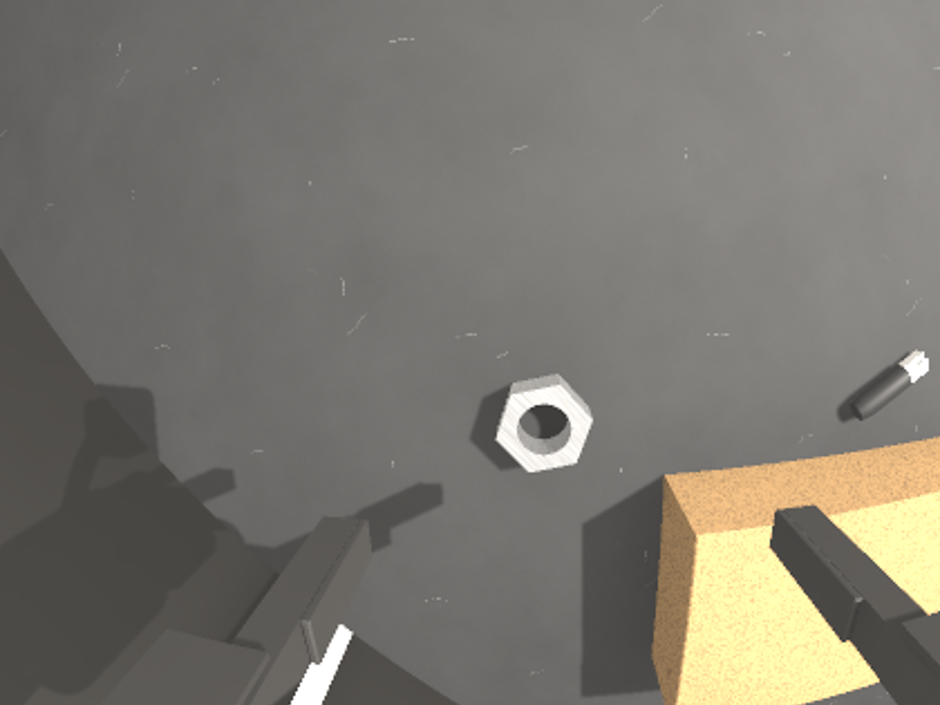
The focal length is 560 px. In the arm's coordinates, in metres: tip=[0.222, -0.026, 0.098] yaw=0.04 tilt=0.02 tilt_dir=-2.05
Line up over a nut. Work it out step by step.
Nut: pixel (553, 446)
Going straight down, the gripper lands at: (553, 374)
Error right in the picture ≈ 0.000 m
Error up in the picture ≈ -0.032 m
Picture right, in the arm's axes = (cos(yaw), sin(yaw)) = (cos(0.04), sin(0.04)) = (0.999, 0.040)
Picture up, in the arm's axes = (-sin(yaw), cos(yaw)) = (-0.040, 0.999)
Move = error right * picture right + error up * picture up = 0.000 * (0.999, 0.040) + (-0.032) * (-0.040, 0.999) = (0.001, -0.032) m
New position = tip + move = (0.222, -0.026) + (0.001, -0.032) = (0.223, -0.058) m
Distance to move = sqrt(0.001^2 + (-0.032)^2) = 0.032 m
Lined up before the move (within 0.02 m)? 0.032 >= 0.02, so no
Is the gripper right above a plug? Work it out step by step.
Plug: pixel (889, 386)
Going straight down, the gripper lands at: (553, 374)
Error right in the picture ≈ 0.179 m
Error up in the picture ≈ -0.009 m
Picture right, in the arm's axes = (cos(yaw), sin(yaw)) = (cos(0.04), sin(0.04)) = (0.999, 0.040)
Picture up, in the arm's axes = (-sin(yaw), cos(yaw)) = (-0.040, 0.999)
Move = error right * picture right + error up * picture up = 0.179 * (0.999, 0.040) + (-0.009) * (-0.040, 0.999) = (0.179, -0.002) m
New position = tip + move = (0.222, -0.026) + (0.179, -0.002) = (0.401, -0.028) m
Distance to move = sqrt(0.179^2 + (-0.002)^2) = 0.179 m
Lined up (within 0.02 m)? 0.179 >= 0.02, so no
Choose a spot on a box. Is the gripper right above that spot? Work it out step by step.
Box: pixel (755, 612)
Going straight down, the gripper lands at: (553, 374)
Error right in the picture ≈ 0.091 m
Error up in the picture ≈ -0.100 m
Picture right, in the arm's axes = (cos(yaw), sin(yaw)) = (cos(0.04), sin(0.04)) = (0.999, 0.040)
Picture up, in the arm's axes = (-sin(yaw), cos(yaw)) = (-0.040, 0.999)
Move = error right * picture right + error up * picture up = 0.091 * (0.999, 0.040) + (-0.100) * (-0.040, 0.999) = (0.095, -0.096) m
New position = tip + move = (0.222, -0.026) + (0.095, -0.096) = (0.317, -0.122) m
Distance to move = sqrt(0.095^2 + (-0.096)^2) = 0.135 m
Lined up (within 0.02 m)? 0.135 >= 0.02, so no
